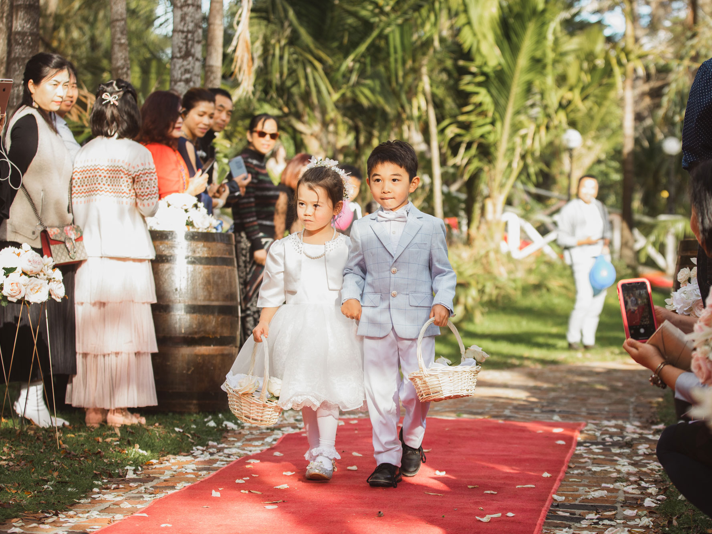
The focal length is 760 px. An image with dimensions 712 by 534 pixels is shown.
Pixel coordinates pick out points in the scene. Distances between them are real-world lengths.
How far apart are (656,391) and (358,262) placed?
397 centimetres

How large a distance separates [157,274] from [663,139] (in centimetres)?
2464

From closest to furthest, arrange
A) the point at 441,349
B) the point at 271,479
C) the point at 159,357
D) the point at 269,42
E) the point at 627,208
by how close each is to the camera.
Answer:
the point at 271,479, the point at 159,357, the point at 441,349, the point at 269,42, the point at 627,208

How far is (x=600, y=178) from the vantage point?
30.7 metres

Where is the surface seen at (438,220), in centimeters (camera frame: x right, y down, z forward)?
(43, -24, 391)

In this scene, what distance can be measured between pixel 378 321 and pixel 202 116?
2.62 meters

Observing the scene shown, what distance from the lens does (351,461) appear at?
4.35 m

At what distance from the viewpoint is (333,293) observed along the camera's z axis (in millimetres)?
3977

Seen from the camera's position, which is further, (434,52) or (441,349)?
(434,52)

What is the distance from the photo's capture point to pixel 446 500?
3552mm

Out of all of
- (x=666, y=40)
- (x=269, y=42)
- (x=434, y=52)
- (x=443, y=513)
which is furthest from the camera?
(x=666, y=40)

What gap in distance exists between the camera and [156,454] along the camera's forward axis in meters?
4.32

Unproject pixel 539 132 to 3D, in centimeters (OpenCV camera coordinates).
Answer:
(337, -248, 1398)

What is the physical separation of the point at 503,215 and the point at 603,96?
129 inches

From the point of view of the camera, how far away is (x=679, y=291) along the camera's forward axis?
3055 millimetres

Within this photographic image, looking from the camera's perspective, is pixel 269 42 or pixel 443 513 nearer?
pixel 443 513

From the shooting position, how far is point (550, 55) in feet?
43.7

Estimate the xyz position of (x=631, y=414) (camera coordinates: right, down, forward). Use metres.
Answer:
(2.06, 1.10, 5.68)

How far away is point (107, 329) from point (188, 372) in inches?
26.0

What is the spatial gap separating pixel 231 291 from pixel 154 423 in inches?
39.8

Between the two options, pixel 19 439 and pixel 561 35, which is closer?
pixel 19 439

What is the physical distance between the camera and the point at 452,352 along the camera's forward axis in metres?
9.08

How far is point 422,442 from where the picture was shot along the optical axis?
4.84 metres
